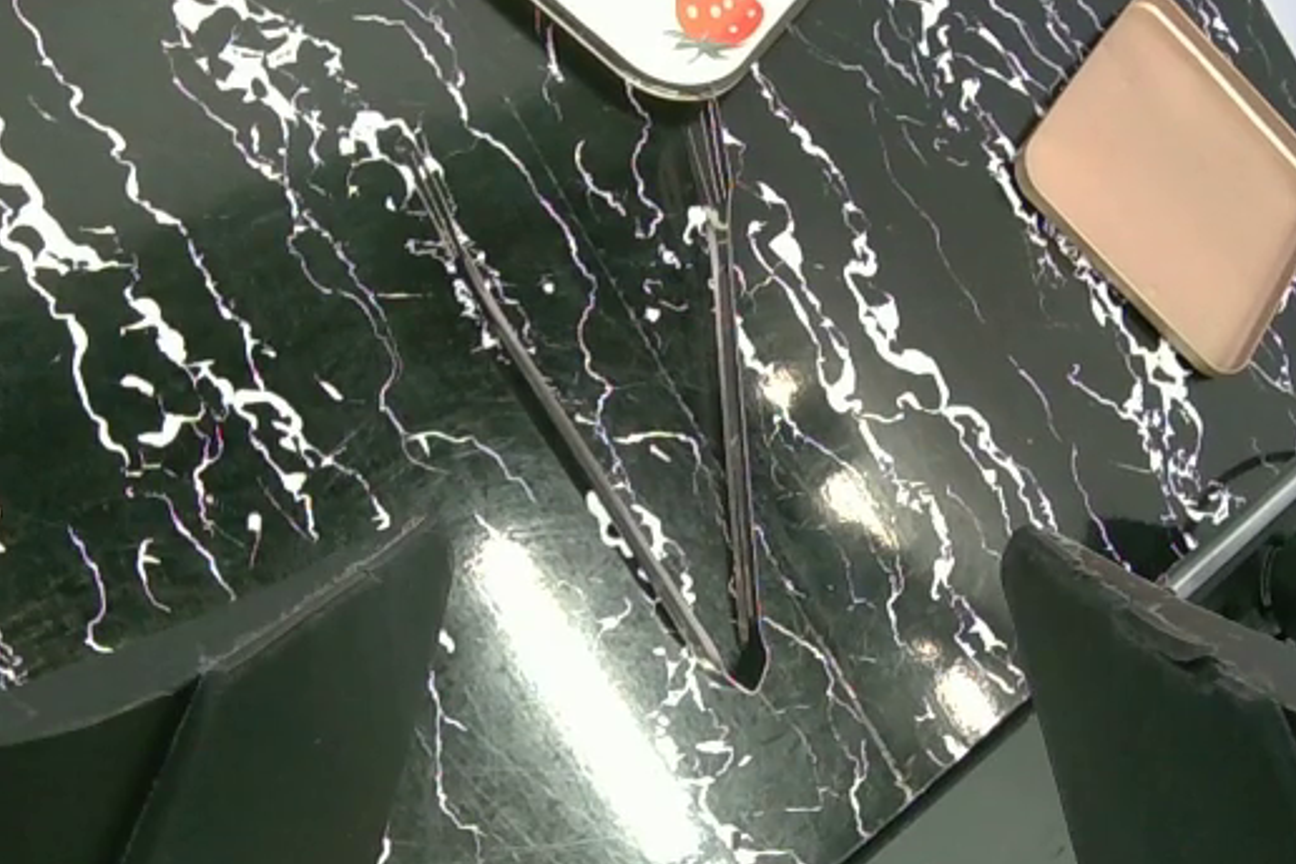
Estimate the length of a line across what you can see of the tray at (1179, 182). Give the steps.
Real size ≈ 18.9 cm
Edge pixels: (1076, 74), (1285, 288)
Size in pixels = √((1285 - 1076)² + (288 - 74)²) = 299 px
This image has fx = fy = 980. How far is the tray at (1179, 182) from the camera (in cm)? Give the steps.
Distance = focal length · real size / size in pixels = 980 · 18.9 / 299 = 61.9 cm
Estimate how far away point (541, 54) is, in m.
0.460
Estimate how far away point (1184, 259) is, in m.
0.581
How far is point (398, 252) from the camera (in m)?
0.418
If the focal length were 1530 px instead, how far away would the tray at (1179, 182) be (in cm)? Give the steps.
Distance = focal length · real size / size in pixels = 1530 · 18.9 / 299 = 96.7 cm
